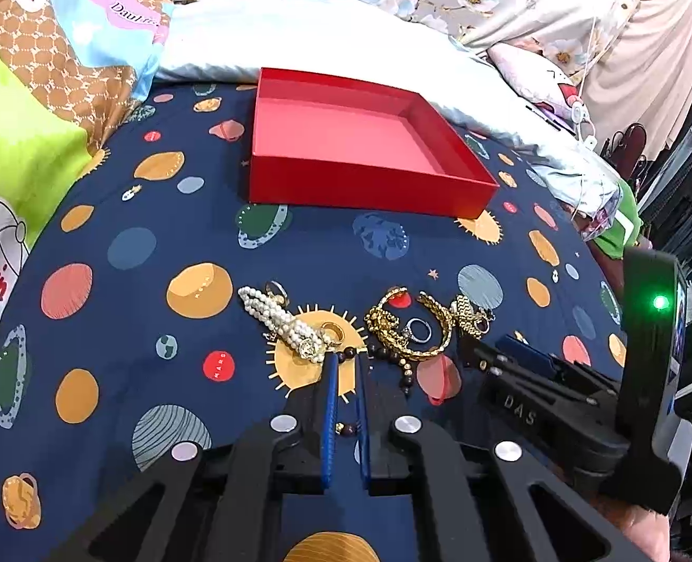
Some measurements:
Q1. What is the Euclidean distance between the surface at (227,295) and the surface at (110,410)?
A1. 10.9 cm

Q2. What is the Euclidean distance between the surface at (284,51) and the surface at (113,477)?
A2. 60.1 cm

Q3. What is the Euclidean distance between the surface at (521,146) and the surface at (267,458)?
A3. 69.8 cm

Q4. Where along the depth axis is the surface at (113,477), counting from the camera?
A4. 11.7 cm

